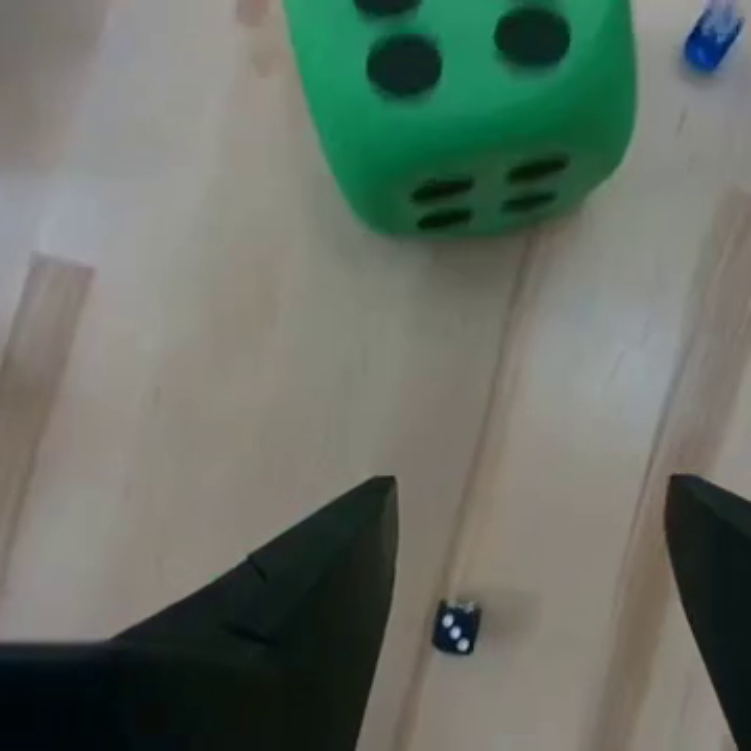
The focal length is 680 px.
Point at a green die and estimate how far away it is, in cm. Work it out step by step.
Pixel: (472, 92)
Edge pixels: (313, 117), (633, 117)
Size in the image = 633 - 313 = 320 px
True size ~ 7.6 cm
Depth = focal length * true size / size in the image = 680 * 7.6 / 320 = 16.1 cm
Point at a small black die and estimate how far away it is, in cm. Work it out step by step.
Pixel: (457, 614)
Edge pixels: (451, 654), (461, 601)
Size in the image = sqrt((461 - 451)**2 + (654 - 601)**2) = 54 px
True size ~ 1.7 cm
Depth = focal length * true size / size in the image = 680 * 1.7 / 54 = 21.4 cm
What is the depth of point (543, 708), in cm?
21.7
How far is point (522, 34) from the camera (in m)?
0.15
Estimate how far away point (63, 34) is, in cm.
23.7
